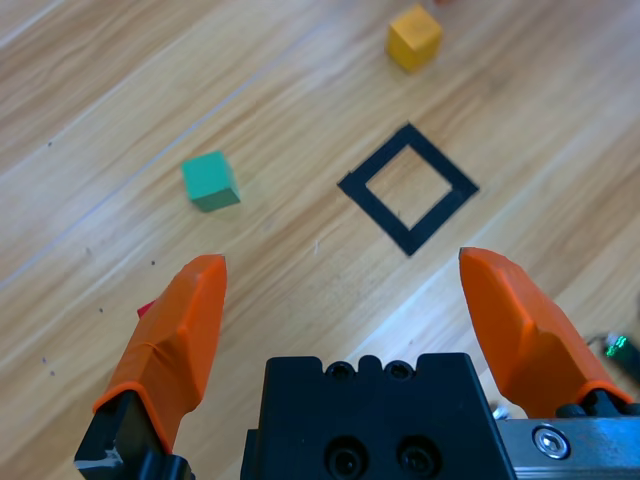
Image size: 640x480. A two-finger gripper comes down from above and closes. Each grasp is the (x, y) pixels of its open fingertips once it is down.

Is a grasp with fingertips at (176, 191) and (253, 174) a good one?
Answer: Yes

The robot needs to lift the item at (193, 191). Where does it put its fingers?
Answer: [[185, 195], [245, 177]]

